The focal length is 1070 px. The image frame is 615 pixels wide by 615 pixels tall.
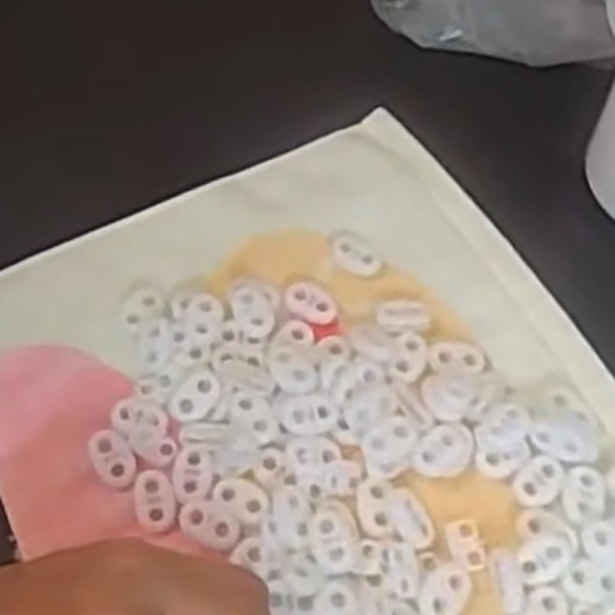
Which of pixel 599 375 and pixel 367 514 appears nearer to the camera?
pixel 367 514

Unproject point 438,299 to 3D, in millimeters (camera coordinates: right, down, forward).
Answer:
(54, -4, 463)

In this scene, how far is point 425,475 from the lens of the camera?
1.383 feet

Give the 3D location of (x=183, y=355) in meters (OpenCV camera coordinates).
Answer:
(-0.050, 0.019, 0.432)

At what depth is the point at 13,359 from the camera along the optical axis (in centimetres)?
43.4

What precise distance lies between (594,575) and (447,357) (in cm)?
9.4

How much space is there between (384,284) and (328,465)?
0.088m

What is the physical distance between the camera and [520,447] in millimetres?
426

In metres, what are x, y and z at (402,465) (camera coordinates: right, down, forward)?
(0.035, 0.058, 0.419)

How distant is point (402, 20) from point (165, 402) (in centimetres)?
19.0

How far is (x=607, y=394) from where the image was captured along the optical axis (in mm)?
454

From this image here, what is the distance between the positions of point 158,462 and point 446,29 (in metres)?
0.218

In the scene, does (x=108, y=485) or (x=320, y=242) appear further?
(x=320, y=242)

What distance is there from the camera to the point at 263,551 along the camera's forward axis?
0.403 metres

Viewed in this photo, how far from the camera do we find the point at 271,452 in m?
0.419

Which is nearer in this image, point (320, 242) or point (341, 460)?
point (341, 460)

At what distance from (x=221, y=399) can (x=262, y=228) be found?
0.083 metres

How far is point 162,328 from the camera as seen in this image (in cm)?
43.6

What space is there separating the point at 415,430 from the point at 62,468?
13.6 cm

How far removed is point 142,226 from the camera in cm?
46.7

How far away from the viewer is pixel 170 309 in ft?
1.444
